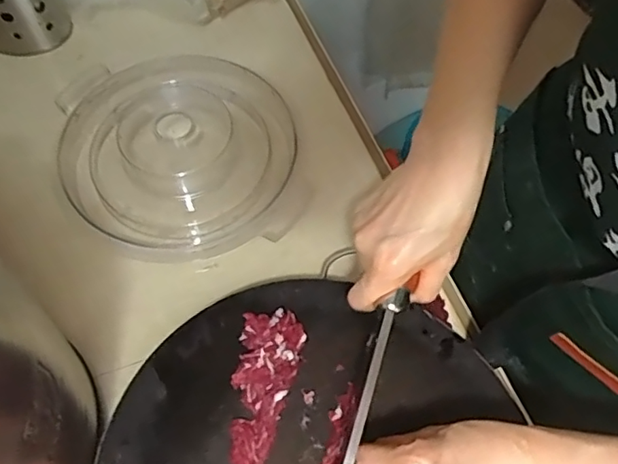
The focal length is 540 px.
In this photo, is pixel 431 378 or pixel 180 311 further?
pixel 180 311

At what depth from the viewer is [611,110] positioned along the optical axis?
288mm

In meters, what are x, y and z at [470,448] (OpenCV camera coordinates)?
(0.102, 0.137, 0.350)

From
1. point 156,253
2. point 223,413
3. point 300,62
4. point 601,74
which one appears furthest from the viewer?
point 300,62

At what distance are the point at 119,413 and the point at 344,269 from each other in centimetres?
23.8

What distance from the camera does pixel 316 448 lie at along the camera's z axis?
1.388ft

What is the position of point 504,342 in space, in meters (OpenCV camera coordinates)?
(0.176, 0.100, 0.500)

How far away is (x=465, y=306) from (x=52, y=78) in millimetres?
531

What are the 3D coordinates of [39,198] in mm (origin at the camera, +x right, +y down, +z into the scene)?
(-298, -37, 588)

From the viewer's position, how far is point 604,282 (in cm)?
35.2

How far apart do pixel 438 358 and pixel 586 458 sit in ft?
0.46

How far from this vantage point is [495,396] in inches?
17.42

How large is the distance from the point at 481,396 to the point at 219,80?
0.44 metres

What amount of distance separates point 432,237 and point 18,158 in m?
0.48

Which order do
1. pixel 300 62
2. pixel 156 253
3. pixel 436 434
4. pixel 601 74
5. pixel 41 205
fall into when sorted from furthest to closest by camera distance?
1. pixel 300 62
2. pixel 41 205
3. pixel 156 253
4. pixel 436 434
5. pixel 601 74

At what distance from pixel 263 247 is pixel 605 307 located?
0.950 feet

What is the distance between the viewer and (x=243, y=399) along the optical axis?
1.422 ft

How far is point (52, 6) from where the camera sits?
628 mm

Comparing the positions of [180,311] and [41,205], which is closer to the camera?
[180,311]

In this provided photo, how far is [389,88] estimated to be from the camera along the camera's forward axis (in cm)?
108.9

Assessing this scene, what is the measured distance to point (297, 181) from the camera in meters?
0.56

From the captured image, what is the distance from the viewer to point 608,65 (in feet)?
0.92
